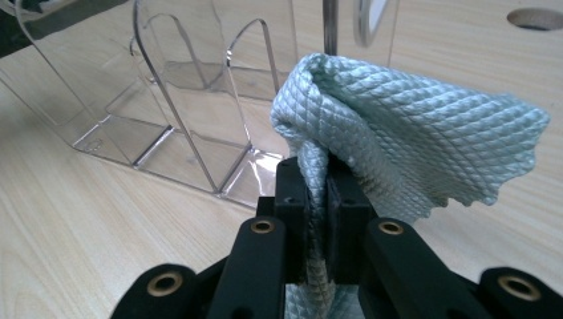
(1) Give the depth of the spot at (559, 117) relative to the camera.
[A] 33.7 cm
[B] 20.0 cm
Solution: B
(2) Which object lies further away from the lens, the spot at (420, 221) or the spot at (325, 166)?
[A] the spot at (325, 166)
[B] the spot at (420, 221)
Solution: B
(3) Which one is closer up, the spot at (537, 245) or the spot at (53, 259)?
[A] the spot at (53, 259)
[B] the spot at (537, 245)
Solution: B
(4) Camera-to-spot at (219, 222) range?
[A] 8.6 cm
[B] 18.5 cm
Solution: B
(5) What is the depth value of the spot at (541, 125)?
[A] 35.5 cm
[B] 16.6 cm
[C] 7.8 cm
Solution: C
